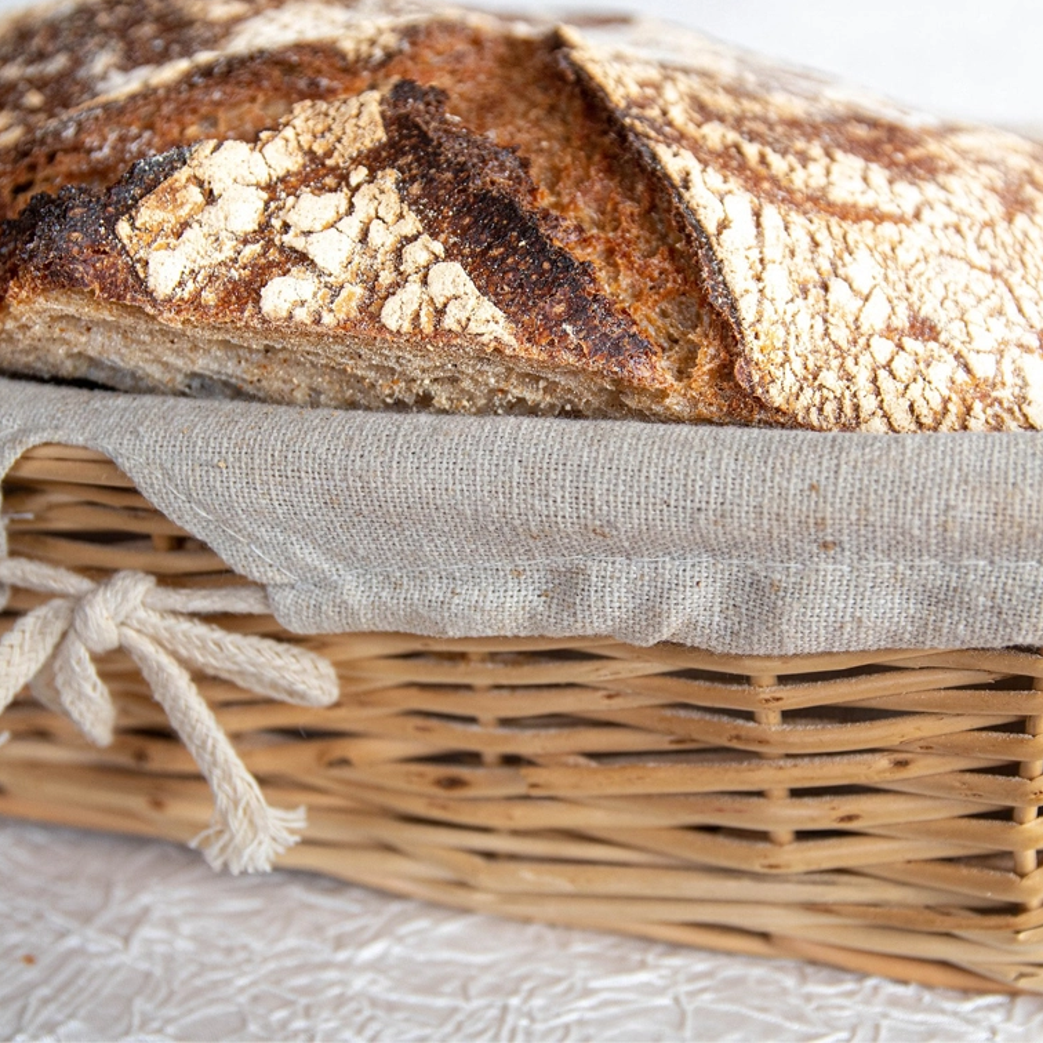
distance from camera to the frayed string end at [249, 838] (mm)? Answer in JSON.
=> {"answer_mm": 302}
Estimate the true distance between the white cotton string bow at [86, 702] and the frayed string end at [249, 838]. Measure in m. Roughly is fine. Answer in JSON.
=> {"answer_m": 0.04}
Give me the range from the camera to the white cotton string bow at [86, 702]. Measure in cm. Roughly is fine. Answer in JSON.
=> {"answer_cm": 31}
